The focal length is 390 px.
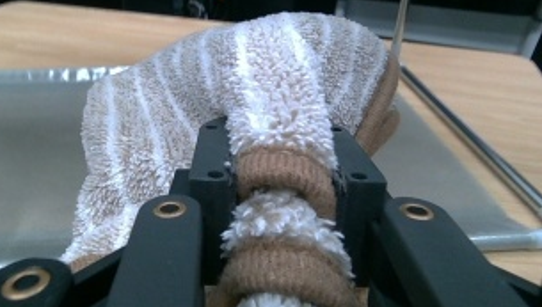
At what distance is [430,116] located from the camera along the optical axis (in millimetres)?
362

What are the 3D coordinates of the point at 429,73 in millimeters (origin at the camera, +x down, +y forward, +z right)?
(-89, 438, 173)

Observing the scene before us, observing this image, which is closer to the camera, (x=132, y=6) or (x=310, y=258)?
(x=310, y=258)

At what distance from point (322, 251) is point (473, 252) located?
24mm

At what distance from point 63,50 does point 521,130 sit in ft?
1.64

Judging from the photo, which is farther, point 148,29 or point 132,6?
point 132,6

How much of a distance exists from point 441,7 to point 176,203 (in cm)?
183.8

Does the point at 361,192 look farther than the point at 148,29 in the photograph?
No

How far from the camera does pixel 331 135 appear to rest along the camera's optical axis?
95mm

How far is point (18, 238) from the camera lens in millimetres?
220

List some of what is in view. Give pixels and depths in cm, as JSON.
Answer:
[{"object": "towel", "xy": [217, 91], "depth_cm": 11.9}]

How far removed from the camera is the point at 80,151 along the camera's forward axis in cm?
29.2

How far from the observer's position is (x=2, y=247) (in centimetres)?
21.4

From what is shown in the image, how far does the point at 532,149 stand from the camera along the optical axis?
323 millimetres

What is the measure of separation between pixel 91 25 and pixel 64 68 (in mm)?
171

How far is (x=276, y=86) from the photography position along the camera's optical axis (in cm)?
10.6

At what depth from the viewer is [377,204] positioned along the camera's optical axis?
0.08 m

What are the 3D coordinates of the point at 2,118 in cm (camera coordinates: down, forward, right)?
(-3.2, 32.6, -24.2)
